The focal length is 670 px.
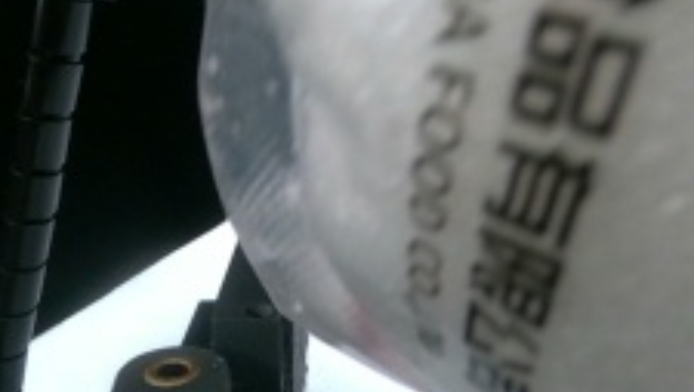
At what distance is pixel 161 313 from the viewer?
0.353m

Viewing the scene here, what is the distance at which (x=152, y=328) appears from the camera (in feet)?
1.138

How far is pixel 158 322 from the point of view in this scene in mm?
348

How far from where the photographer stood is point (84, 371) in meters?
0.337
